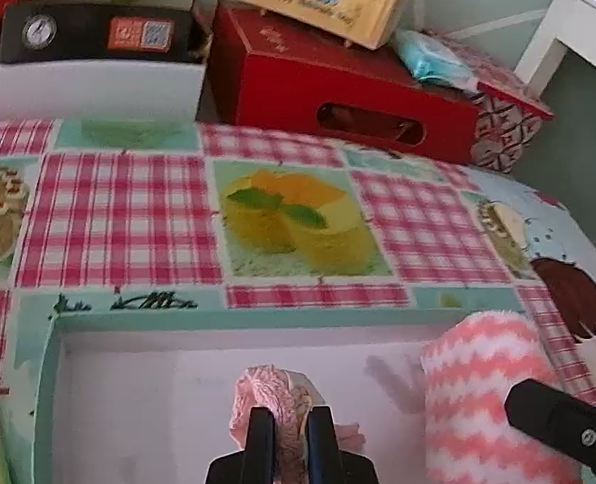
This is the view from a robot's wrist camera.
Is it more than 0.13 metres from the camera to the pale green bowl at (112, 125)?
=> pale green bowl not visible
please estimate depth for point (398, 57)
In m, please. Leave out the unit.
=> 0.581
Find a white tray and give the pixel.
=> (145, 389)
